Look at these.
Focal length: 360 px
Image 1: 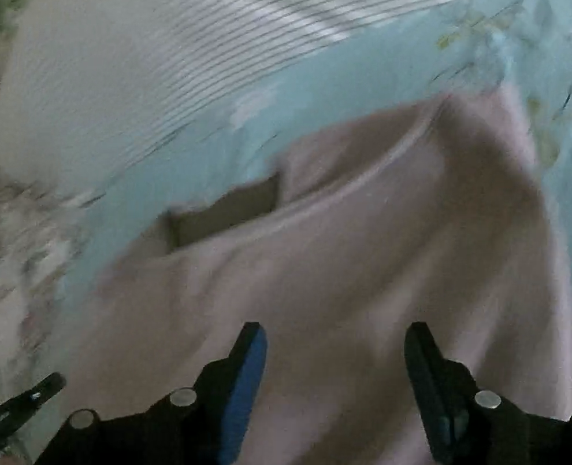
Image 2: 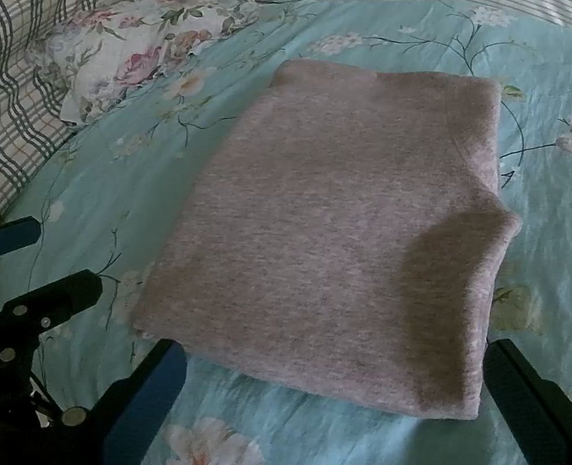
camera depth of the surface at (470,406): 13.2 cm
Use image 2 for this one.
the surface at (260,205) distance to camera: 23.4 cm
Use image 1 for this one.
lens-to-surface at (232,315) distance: 23.7 cm
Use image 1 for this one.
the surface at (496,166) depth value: 14.9 cm
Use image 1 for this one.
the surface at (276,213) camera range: 26.2 cm
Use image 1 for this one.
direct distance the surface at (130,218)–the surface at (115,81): 19.3 cm
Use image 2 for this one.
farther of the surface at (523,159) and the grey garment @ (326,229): the surface at (523,159)
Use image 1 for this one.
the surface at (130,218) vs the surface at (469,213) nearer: the surface at (469,213)
